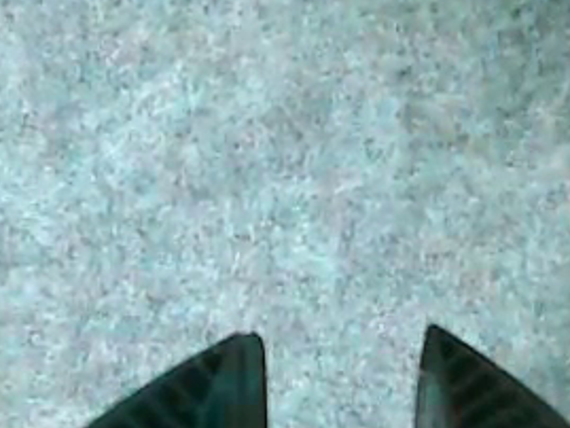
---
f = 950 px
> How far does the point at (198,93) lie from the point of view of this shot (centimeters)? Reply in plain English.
The camera's distance to the point at (198,93) comes out to 17.8 cm.
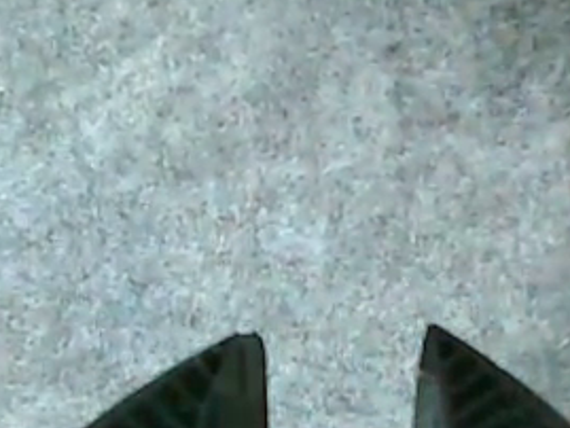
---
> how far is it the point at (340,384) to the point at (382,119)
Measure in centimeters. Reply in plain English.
Going straight from the point at (340,384) to the point at (382,119) covers 5.9 cm.
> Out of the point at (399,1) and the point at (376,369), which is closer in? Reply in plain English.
Looking at the point at (399,1) and the point at (376,369), the camera sits closer to the point at (399,1).
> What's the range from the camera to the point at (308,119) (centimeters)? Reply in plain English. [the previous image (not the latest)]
The point at (308,119) appears at a camera distance of 18.0 cm.
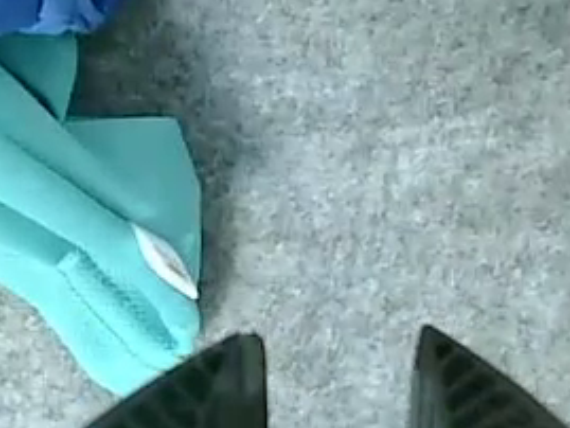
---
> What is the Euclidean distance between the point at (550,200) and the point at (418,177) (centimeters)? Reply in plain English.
A straight line from the point at (550,200) to the point at (418,177) would be 2.9 cm long.
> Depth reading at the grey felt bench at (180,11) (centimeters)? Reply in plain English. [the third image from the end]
Relative to the camera, the grey felt bench at (180,11) sits at a depth of 17.2 cm.
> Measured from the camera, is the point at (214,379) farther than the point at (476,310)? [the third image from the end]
Nope.
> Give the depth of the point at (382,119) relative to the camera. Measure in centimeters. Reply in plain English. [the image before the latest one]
Along the camera's viewing axis, the point at (382,119) is 17.6 cm out.
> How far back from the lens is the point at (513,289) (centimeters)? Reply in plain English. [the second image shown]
The z-distance from the camera to the point at (513,289) is 19.1 cm.
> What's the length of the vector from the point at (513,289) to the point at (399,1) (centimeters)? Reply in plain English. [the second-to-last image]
Going straight from the point at (513,289) to the point at (399,1) covers 6.4 cm.
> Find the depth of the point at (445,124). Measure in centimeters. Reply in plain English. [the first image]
The point at (445,124) sits 18.0 cm from the camera.
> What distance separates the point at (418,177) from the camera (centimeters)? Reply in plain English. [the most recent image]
The depth of the point at (418,177) is 21.0 cm.
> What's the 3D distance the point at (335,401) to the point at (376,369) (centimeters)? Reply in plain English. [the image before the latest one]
The Euclidean distance from the point at (335,401) to the point at (376,369) measures 1.1 cm.
